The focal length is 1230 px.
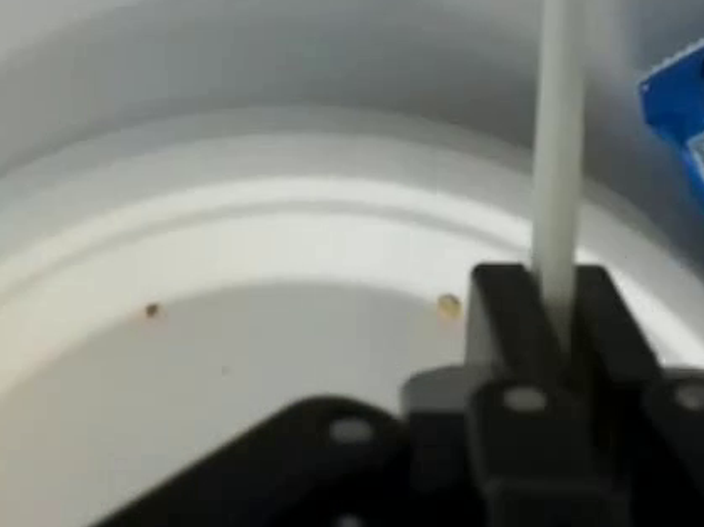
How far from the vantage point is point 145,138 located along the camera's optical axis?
205 mm

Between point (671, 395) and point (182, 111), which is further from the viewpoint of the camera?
point (182, 111)

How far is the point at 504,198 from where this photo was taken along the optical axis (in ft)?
0.700

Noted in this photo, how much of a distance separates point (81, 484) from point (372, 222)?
69 mm

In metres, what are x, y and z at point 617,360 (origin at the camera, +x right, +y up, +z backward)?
(0.030, -0.011, -0.141)

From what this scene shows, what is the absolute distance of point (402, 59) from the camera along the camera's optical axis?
0.228 m

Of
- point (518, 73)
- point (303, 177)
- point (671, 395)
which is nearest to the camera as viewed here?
point (671, 395)

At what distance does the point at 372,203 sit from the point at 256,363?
37 millimetres

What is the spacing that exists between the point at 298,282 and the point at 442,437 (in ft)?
0.311

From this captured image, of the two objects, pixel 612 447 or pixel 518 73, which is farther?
pixel 518 73

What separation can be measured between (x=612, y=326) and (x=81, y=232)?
9.2 cm

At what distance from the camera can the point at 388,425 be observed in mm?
124

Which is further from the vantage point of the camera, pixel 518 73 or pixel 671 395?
pixel 518 73

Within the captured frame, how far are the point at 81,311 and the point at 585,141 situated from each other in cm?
10.0

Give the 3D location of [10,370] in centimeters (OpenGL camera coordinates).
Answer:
(-5.9, -1.8, -21.1)

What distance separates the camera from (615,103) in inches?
9.34

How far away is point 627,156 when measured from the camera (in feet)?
0.781

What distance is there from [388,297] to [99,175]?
0.059 meters

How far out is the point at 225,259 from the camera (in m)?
0.215

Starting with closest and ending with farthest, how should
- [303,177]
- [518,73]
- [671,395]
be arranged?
[671,395], [303,177], [518,73]

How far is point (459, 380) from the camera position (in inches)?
5.83

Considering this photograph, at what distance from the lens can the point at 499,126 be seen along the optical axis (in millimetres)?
232

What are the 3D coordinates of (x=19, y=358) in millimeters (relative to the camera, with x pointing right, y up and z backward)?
(-57, -16, -210)
